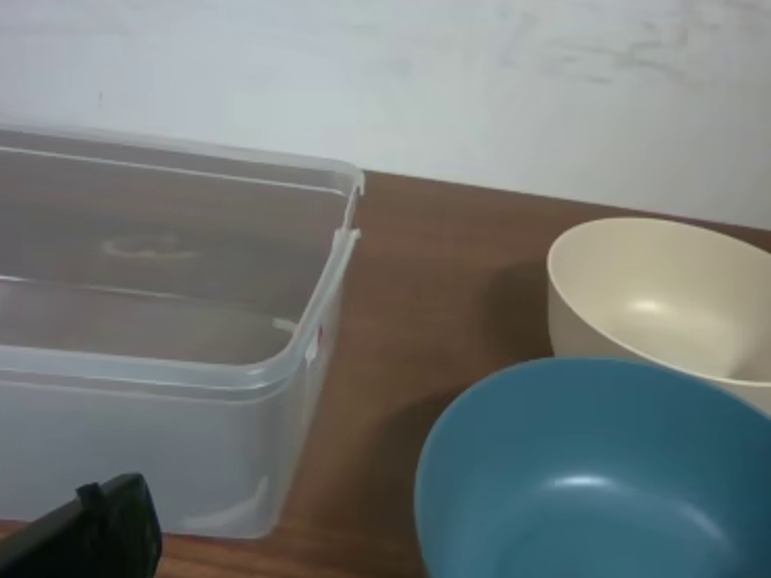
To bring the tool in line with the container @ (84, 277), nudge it left.
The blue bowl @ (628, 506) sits 231 mm from the gripper's fingertips.
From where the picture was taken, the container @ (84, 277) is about 404 mm away.
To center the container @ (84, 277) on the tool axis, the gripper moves 242 mm left and 104 mm down.
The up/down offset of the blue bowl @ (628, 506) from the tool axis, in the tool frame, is 154 mm down.
